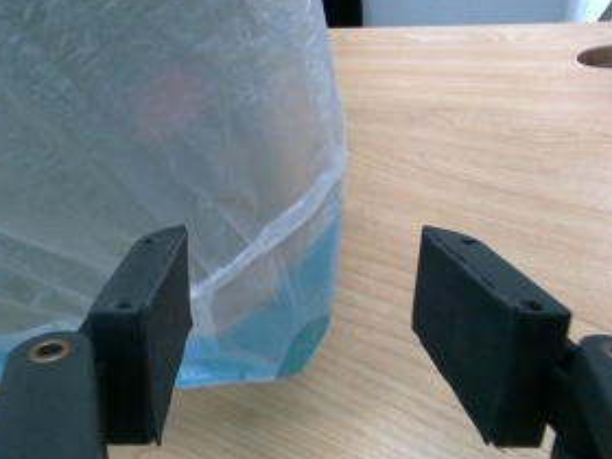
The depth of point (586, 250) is 22cm.
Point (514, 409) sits 8cm from the camera.
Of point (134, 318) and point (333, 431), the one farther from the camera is point (333, 431).
